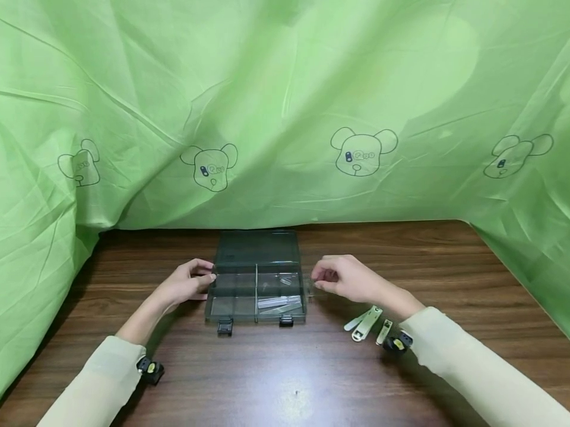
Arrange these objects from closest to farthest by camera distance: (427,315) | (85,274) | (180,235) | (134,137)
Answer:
(427,315) → (134,137) → (85,274) → (180,235)

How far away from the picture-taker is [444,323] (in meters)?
0.41

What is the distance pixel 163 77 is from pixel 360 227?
589 millimetres

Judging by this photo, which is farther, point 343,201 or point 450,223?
point 450,223

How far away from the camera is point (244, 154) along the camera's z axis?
51.4 cm

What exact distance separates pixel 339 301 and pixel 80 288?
0.57m

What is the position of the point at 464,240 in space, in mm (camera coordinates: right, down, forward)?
(454, 76, 737)

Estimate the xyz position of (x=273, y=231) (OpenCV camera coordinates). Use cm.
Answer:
(-3.0, 5.5, 74.0)

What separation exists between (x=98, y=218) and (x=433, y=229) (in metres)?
0.84

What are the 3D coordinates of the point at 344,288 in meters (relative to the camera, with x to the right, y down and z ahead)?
(0.102, 0.142, 0.483)

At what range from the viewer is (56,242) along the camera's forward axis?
0.46 metres

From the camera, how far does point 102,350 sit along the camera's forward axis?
384 millimetres

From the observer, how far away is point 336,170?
0.59 meters

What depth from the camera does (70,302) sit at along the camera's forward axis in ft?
1.84

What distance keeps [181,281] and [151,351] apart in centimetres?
15.9

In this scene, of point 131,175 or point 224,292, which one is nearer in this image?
point 131,175

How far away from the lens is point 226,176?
53.6 cm

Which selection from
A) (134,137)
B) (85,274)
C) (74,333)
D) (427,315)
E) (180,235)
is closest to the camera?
(427,315)

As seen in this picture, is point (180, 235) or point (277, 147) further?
point (180, 235)

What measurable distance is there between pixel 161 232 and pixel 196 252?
0.414ft

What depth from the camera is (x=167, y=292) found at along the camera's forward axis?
465 mm

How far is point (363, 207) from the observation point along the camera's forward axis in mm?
671

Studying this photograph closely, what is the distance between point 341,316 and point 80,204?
615mm
